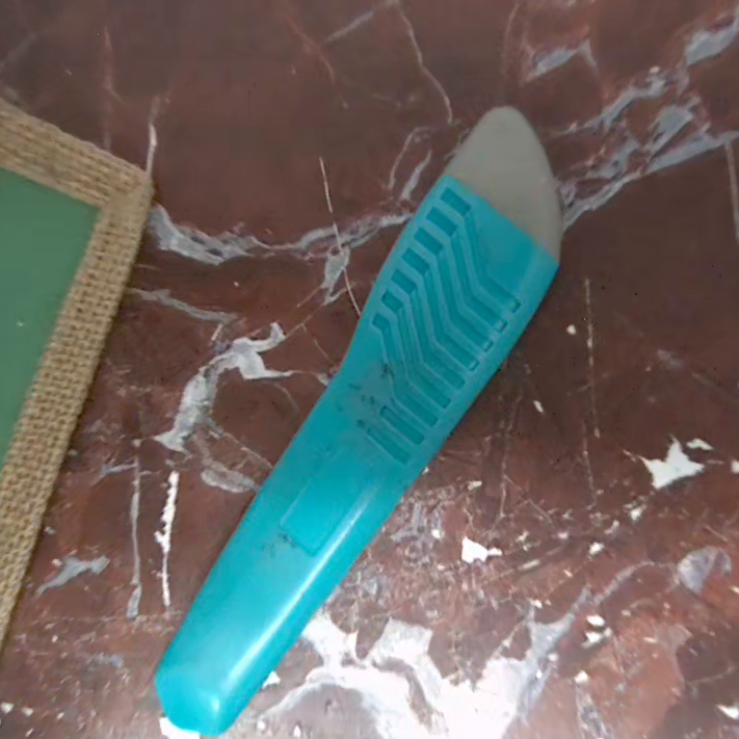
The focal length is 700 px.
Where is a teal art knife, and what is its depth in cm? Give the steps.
Location: (468, 270)
Edge pixels: (192, 731), (542, 148)
Size in the image = √((542 - 192)² + (731 - 148)²) = 680 px
Actual size ≈ 15.3 cm
Distance = focal length × actual size / size in the image = 700 × 15.3 / 680 = 15.8 cm
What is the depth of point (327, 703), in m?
0.176
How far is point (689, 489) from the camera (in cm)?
16.3
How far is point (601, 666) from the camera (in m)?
0.167
